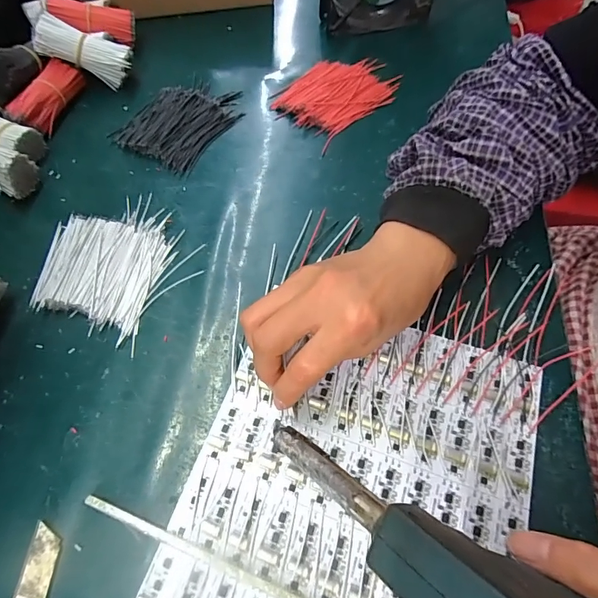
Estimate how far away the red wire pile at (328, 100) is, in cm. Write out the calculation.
Edge pixels: (270, 108), (400, 77)
Actual size ≈ 13.9 cm
Size in pixels = √((400 - 270)² + (108 - 77)²) = 134 px
Focal length ≈ 410 px
Depth = focal length · actual size / size in pixels = 410 · 13.9 / 134 = 42.5 cm
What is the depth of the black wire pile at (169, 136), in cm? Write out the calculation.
Edge pixels: (238, 91), (163, 168)
Actual size ≈ 10.9 cm
Size in pixels = √((238 - 163)² + (168 - 91)²) = 107 px
Depth = focal length · actual size / size in pixels = 410 · 10.9 / 107 = 41.8 cm
